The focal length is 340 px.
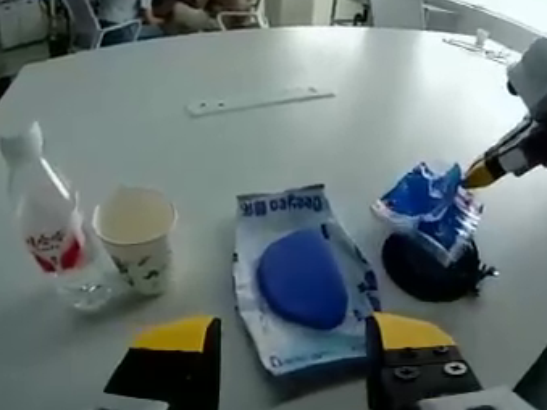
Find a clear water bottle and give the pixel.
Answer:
(45, 228)

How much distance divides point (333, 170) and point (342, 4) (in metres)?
3.13

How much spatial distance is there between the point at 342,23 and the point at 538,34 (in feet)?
6.27

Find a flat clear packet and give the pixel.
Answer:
[297, 284]

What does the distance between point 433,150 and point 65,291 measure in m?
0.54

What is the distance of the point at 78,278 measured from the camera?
0.794 feet

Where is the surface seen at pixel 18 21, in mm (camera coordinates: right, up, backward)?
(-3886, 2554, -3448)

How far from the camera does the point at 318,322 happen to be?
10.76 inches

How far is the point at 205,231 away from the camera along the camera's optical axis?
35.8 cm

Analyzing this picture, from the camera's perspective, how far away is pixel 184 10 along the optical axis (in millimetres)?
2248

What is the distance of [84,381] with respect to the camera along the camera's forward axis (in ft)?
0.72

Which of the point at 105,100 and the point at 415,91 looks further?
the point at 415,91

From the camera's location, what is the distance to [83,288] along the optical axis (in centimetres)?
25.2

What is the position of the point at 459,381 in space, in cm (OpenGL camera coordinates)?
(4.6, -4.7, -6.9)

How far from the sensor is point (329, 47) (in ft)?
3.11

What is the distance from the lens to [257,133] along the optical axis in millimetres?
521

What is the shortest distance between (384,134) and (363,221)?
0.735 feet

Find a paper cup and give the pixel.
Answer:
[136, 241]

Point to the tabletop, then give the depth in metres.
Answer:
[252,149], 0.486 metres

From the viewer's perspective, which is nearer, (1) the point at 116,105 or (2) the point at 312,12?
(1) the point at 116,105

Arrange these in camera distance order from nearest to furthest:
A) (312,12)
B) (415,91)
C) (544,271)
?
(544,271)
(415,91)
(312,12)
